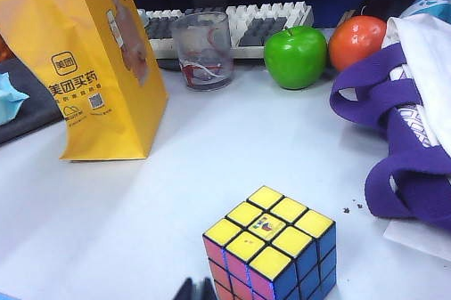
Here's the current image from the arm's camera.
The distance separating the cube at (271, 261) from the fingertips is 0.13 meters.
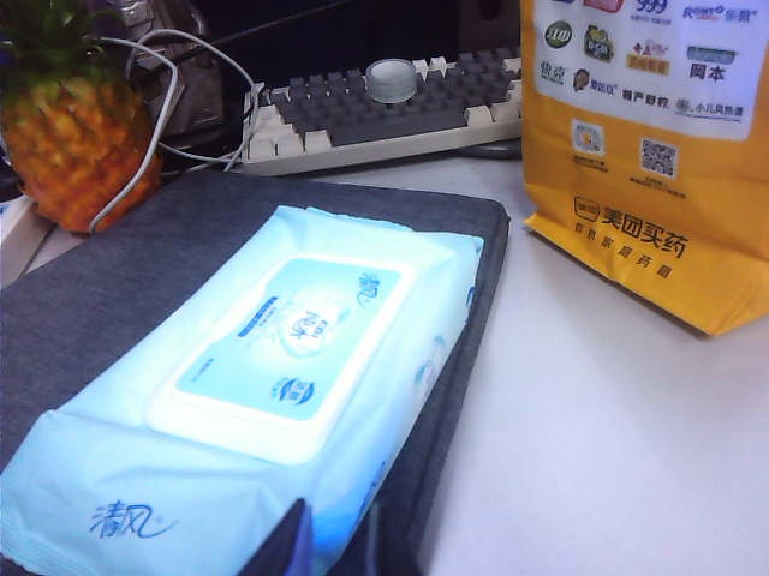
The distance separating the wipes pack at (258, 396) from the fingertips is 0.11 meters.
